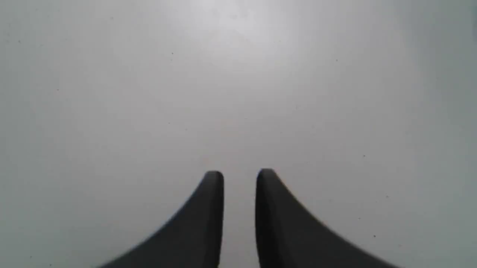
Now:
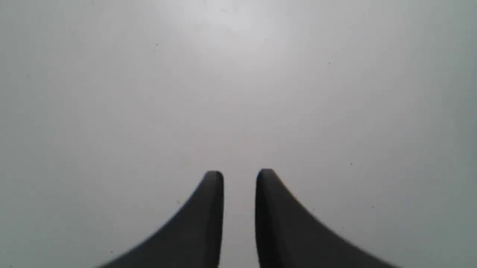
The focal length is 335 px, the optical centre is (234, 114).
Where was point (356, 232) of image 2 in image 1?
[373, 220]
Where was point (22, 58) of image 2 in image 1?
[51, 71]
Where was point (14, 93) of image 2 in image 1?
[46, 104]
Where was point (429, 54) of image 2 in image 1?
[435, 43]
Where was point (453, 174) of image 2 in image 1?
[467, 158]
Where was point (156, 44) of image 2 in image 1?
[171, 51]
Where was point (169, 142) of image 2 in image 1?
[188, 141]
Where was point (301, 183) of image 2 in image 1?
[316, 174]
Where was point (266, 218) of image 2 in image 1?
on the gripper
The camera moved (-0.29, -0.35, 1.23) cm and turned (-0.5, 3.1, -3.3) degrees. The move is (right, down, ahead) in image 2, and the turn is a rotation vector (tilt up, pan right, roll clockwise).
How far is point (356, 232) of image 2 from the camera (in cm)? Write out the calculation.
Same point in image 1: (373, 220)
Lens distortion: small
With the camera's turn undone = (373, 220) rotated by (0.5, -3.1, 3.3) degrees = (346, 222)
Shift in x = 346 - 356 = -10 px
Pixels from centre = 346 - 234 = 112 px
Depth = (focal length * move right - pixels from centre * move ahead) / shift = (335 * (-0.29) - 112 * 1.23) / (-10) = (-97.15 - 137.76) / (-10) = -234.91 / (-10) = 23.5 cm
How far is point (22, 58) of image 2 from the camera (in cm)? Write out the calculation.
Same point in image 1: (51, 71)
Lens distortion: small
With the camera's turn undone = (51, 71) rotated by (0.5, -3.1, 3.3) degrees = (29, 55)
Shift in x = 29 - 22 = 7 px, too small to triangulate
Depth by eye: about 21.1 cm
